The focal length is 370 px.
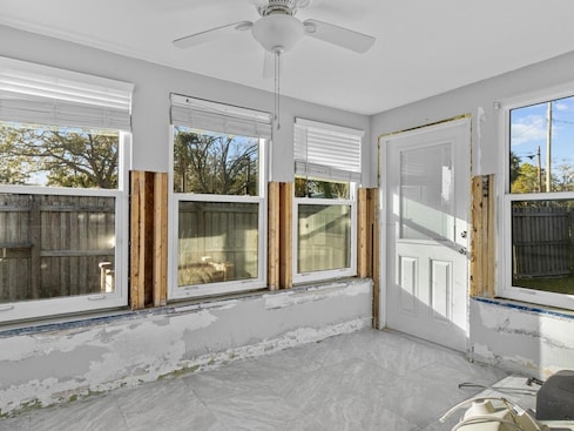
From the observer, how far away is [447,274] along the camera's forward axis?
377cm

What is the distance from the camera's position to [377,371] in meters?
3.19

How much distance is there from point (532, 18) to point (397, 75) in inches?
42.1

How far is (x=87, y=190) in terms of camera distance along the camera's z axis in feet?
8.97

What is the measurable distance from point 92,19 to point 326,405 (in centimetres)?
304

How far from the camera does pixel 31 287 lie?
8.41ft

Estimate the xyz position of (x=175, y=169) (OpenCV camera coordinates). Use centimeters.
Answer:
(-96, -39, 316)

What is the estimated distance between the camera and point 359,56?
295cm

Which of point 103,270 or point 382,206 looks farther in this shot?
point 382,206

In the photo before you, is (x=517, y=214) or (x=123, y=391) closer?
(x=123, y=391)

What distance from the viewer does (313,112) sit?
4058 mm

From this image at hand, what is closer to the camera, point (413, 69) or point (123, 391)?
point (123, 391)

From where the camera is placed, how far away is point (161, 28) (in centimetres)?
252

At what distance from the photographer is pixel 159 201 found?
9.75 ft

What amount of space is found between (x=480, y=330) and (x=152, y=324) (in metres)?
2.86

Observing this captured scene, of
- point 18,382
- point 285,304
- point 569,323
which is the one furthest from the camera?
point 285,304

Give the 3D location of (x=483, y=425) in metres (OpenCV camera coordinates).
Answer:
(0.68, 0.73, 1.29)

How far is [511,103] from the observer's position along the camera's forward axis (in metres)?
3.29

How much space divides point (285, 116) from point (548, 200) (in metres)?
2.44

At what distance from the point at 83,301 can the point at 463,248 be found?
338cm

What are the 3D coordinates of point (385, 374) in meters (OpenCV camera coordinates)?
(0.84, 1.35, 3.15)

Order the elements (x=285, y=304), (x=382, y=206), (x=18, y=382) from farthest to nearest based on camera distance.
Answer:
(x=382, y=206) → (x=285, y=304) → (x=18, y=382)

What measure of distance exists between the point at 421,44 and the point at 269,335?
2769mm
